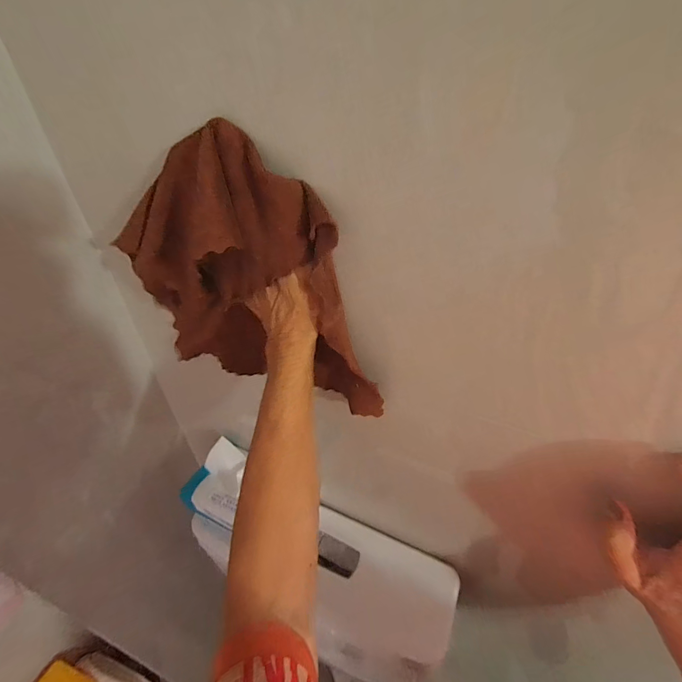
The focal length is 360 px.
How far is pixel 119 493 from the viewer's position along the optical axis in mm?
530

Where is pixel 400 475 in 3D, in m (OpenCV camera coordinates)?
(0.085, 0.192, 0.521)

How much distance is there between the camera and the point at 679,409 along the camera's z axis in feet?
1.313

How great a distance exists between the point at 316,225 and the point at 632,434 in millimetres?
443

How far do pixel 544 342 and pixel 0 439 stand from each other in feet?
2.085

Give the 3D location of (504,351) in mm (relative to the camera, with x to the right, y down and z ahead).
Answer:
(229, 14, 511)

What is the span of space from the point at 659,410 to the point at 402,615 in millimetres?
378

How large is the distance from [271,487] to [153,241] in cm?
21.7

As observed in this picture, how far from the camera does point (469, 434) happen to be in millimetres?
521

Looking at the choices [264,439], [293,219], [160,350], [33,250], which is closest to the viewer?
[293,219]

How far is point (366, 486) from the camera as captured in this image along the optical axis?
0.513 meters

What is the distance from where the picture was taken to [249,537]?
0.866 ft

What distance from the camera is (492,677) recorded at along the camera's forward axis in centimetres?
101.2

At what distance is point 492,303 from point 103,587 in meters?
0.735

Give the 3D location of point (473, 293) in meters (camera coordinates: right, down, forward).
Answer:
(0.191, -0.068, 0.523)

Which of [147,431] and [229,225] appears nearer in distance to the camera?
[229,225]

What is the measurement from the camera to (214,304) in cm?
33.9

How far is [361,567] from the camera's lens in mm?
465

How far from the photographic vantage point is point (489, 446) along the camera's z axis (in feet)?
1.673

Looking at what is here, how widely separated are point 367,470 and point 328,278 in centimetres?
35.2

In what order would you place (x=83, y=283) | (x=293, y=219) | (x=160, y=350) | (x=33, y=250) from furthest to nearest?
(x=160, y=350) → (x=83, y=283) → (x=33, y=250) → (x=293, y=219)

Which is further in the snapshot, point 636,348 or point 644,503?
point 636,348
